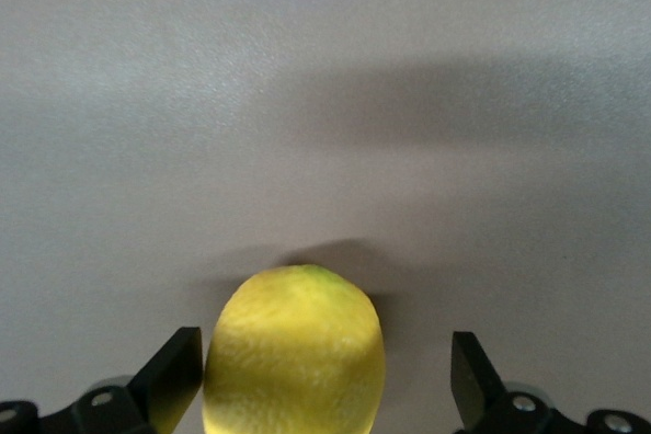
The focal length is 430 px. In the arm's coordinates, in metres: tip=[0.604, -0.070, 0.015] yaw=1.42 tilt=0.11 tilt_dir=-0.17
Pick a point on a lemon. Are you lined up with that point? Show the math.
Lemon: pixel (293, 360)
Spot straight below the gripper: (327, 351)
Offset right in the image ~ -0.006 m
Offset up in the image ~ 0.020 m, ignoring height (the point only appears below the landing spot because of the viewpoint)
Image right, in the arm's axes = (cos(yaw), sin(yaw)) = (cos(1.42), sin(1.42)) = (0.150, 0.989)
Image up, in the arm's axes = (-sin(yaw), cos(yaw)) = (-0.989, 0.150)
Move = offset right * image right + offset up * image up = -0.006 * (0.150, 0.989) + 0.020 * (-0.989, 0.150) = (-0.021, -0.003) m
Target = tip + move = (0.604, -0.070) + (-0.021, -0.003) = (0.583, -0.073) m
Distance to move = sqrt((-0.021)**2 + (-0.003)**2) = 0.021 m
Lined up (within 0.02 m)? 0.021 >= 0.02, so no
